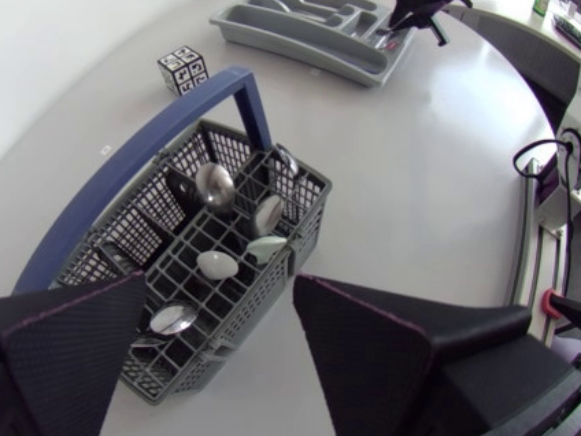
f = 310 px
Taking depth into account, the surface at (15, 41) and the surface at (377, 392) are 73.4 centimetres apart.
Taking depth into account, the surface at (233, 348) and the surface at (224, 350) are 3.4 centimetres apart.
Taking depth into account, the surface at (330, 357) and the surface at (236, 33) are 59.4 centimetres apart.
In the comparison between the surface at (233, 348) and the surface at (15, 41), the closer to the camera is the surface at (233, 348).
